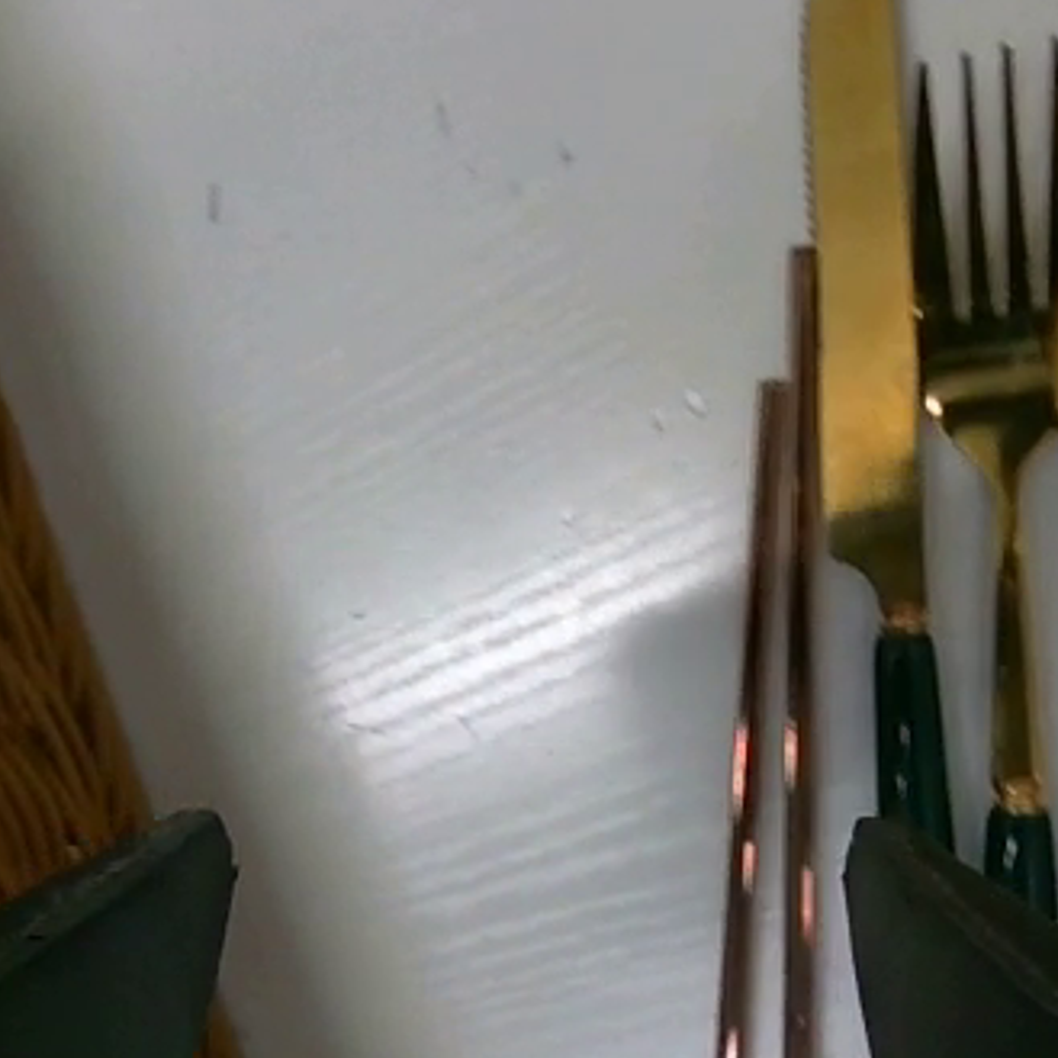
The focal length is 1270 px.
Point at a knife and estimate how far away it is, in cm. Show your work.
Pixel: (850, 24)
Opposite edges: (819, 389), (918, 382)
Size in the image = √((918 - 819)² + (389 - 382)²) = 99 px
True size ≈ 1.5 cm
Depth = focal length · true size / size in the image = 1270 · 1.5 / 99 = 19.2 cm
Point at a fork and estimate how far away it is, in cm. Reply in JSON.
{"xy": [985, 371], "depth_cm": 18.9}
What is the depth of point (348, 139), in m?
0.216
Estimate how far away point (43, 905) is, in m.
0.109
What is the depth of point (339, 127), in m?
0.216
